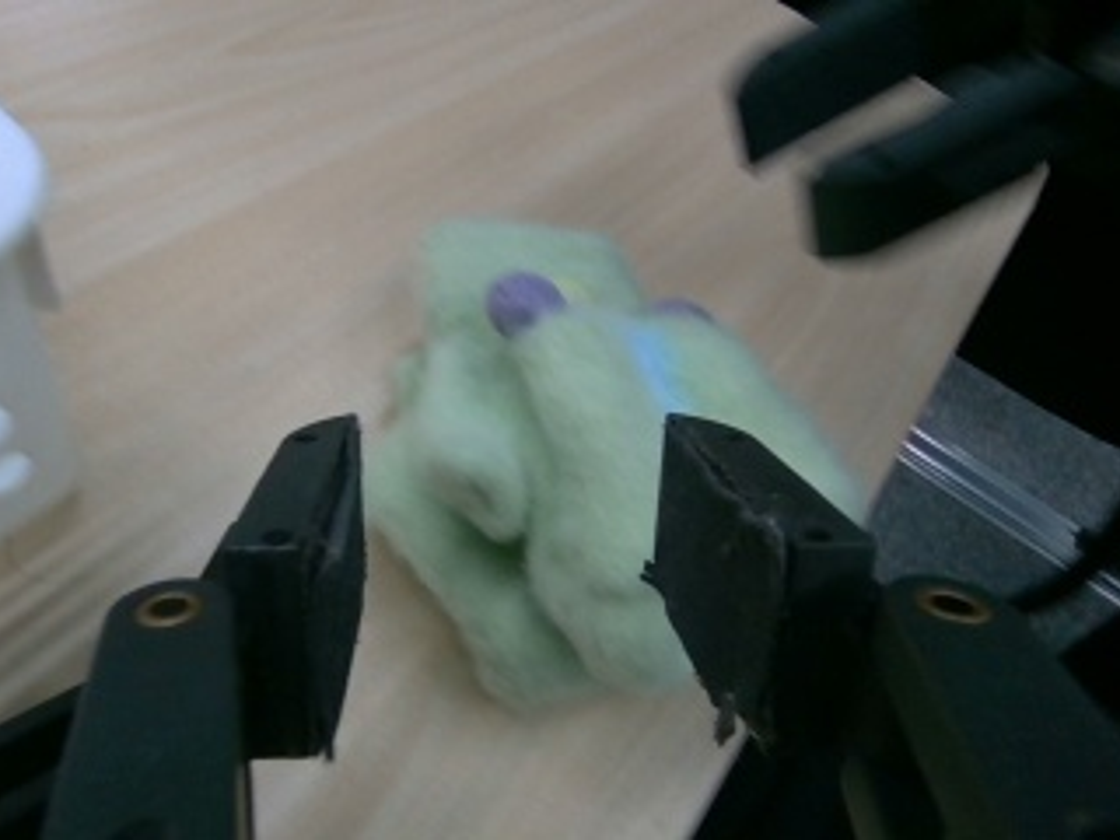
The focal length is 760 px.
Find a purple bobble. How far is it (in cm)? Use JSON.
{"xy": [523, 295], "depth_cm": 15.3}
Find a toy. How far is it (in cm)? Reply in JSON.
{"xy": [551, 376], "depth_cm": 14.4}
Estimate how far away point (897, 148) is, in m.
0.124
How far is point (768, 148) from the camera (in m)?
0.160
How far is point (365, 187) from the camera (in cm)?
24.2
